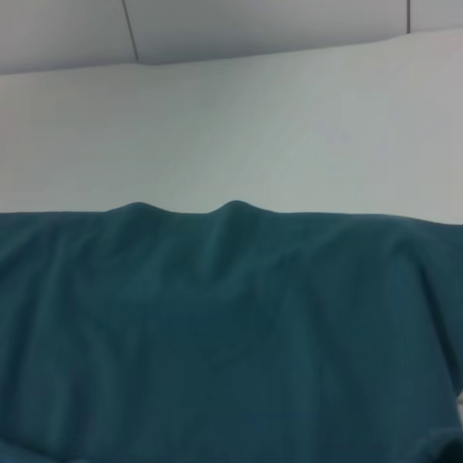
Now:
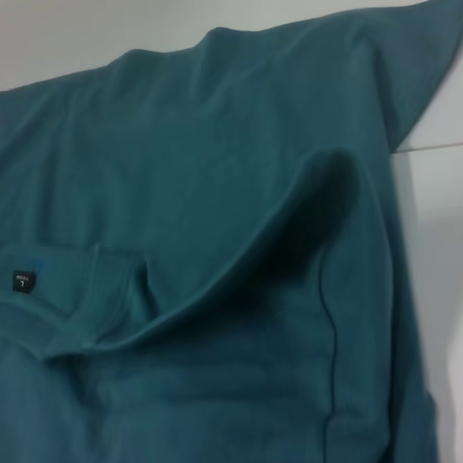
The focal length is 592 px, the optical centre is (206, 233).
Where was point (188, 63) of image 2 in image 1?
[200, 230]
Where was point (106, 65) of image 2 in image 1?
[104, 211]
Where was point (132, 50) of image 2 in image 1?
[136, 203]
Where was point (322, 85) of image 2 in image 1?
[362, 295]
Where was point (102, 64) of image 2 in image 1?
[98, 207]
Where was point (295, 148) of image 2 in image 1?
[336, 369]
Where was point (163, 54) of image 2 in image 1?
[172, 214]
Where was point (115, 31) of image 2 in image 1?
[116, 175]
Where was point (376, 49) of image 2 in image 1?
[420, 267]
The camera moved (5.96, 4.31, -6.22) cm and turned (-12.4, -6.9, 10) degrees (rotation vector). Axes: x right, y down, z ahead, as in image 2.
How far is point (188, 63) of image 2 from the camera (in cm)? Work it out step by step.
Match in image 1: (200, 230)
Lens distortion: small
Corrected for the turn = (200, 230) rotated by (12.4, 6.9, -10) degrees = (260, 95)
Disparity in x = 260 - 188 = 72 px
Pixels from centre = 260 - 206 = 54 px
Depth = (focal length · move right - pixels from centre · move ahead) / disparity = (592 · 5.96 - 54 · (-6.22)) / 72 = (3528.32 - (-335.88)) / 72 = 3864.2 / 72 = 53.7 cm
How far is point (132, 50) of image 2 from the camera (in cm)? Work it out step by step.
Match in image 1: (136, 203)
Lens distortion: small
Corrected for the turn = (136, 203) rotated by (12.4, 6.9, -10) degrees = (191, 79)
Disparity in x = 191 - 132 = 59 px
Pixels from centre = 191 - 206 = -15 px
Depth = (focal length · move right - pixels from centre · move ahead) / disparity = (592 · 5.96 - (-15) · (-6.22)) / 59 = (3528.32 - 93.3) / 59 = 3435.02 / 59 = 58.2 cm
